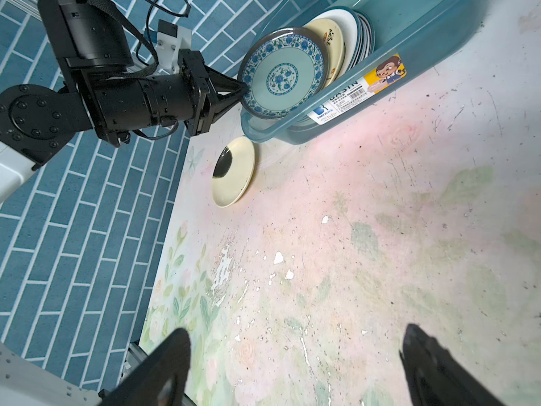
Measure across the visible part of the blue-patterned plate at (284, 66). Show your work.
Actual size ≈ 14.6 cm
Edges: (241, 100), (322, 40)
Size in pixels = √((322 - 241)² + (100 - 40)²) = 101 px
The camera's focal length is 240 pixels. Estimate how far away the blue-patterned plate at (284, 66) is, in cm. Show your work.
Depth = focal length × actual size / size in pixels = 240 × 14.6 / 101 = 34.7 cm
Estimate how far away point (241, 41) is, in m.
0.620
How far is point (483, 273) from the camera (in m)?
0.216
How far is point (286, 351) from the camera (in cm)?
33.3
